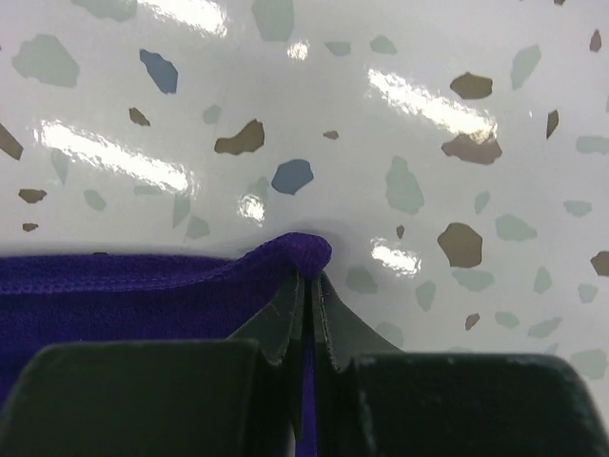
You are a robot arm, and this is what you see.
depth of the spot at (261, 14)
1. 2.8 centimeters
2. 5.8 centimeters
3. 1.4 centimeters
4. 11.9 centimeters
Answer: 4. 11.9 centimeters
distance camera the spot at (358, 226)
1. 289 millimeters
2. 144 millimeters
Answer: 2. 144 millimeters
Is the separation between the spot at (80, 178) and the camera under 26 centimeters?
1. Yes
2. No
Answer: 1. Yes
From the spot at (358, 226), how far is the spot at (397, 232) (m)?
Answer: 0.015 meters
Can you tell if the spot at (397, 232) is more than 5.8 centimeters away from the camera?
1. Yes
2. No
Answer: 1. Yes
